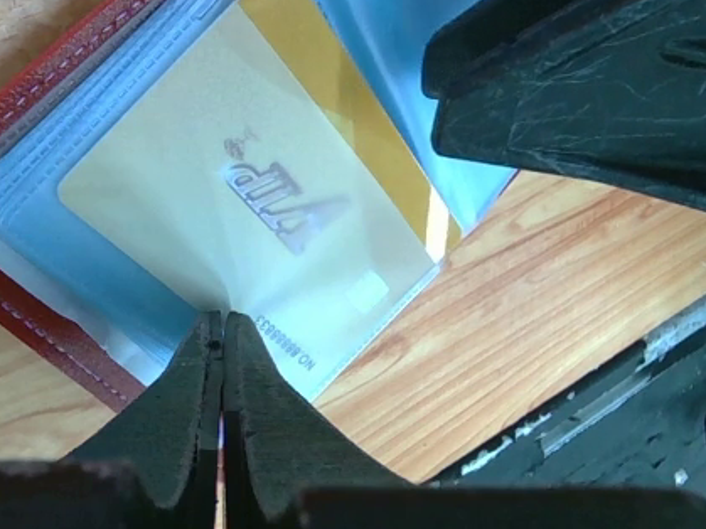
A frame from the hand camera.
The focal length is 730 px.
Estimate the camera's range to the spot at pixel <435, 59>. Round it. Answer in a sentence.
It's 14 cm away.
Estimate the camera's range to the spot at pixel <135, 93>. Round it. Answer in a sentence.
It's 12 cm away.
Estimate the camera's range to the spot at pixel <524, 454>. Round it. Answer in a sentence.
It's 26 cm away.
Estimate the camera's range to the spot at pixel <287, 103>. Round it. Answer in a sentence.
It's 13 cm away.
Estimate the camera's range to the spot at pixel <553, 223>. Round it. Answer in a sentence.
It's 22 cm away.
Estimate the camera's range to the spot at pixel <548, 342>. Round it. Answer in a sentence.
It's 24 cm away.
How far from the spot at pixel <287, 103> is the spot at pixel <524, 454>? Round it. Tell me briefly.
~17 cm
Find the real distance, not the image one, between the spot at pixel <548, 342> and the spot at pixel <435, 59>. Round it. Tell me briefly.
approx 13 cm
